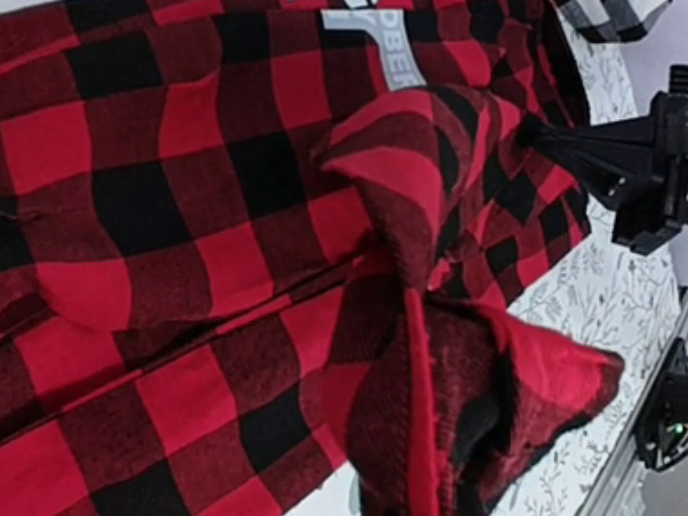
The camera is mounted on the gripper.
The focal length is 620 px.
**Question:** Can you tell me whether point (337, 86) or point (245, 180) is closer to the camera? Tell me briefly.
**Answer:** Of point (337, 86) and point (245, 180), the one in front from the camera's view is point (245, 180).

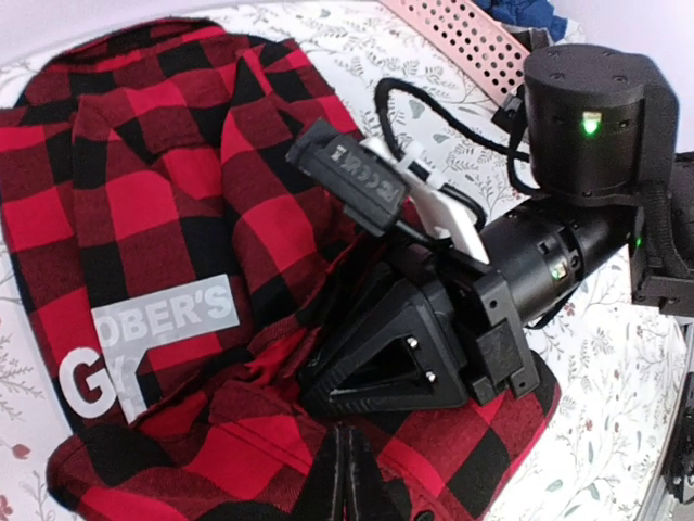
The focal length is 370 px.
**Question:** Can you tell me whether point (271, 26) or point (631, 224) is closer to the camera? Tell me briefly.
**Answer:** Of point (271, 26) and point (631, 224), the one in front from the camera's view is point (631, 224).

